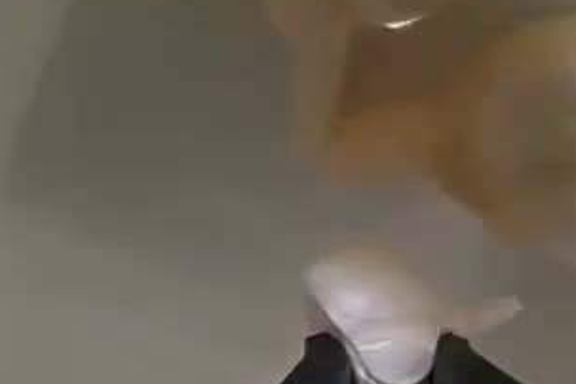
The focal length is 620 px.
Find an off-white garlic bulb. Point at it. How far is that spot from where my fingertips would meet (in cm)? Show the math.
Where the fingertips would meet: pixel (402, 363), depth: about 10.9 cm
Off-white garlic bulb: pixel (552, 135), depth: about 11.9 cm
Ahead = object depth - fingertip depth = 11.9 - 10.9 = 1.0 cm
Right of the fingertips: about 3.0 cm
Down from the fingertips: about -4.2 cm
Distance = sqrt(ahead^2 + right^2 + down^2) = sqrt(1.0^2 + 3.0^2 + (-4.2)^2) = 5.3 cm
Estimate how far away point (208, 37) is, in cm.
12.2
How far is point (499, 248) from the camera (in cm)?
13.5
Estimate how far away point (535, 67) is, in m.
0.11
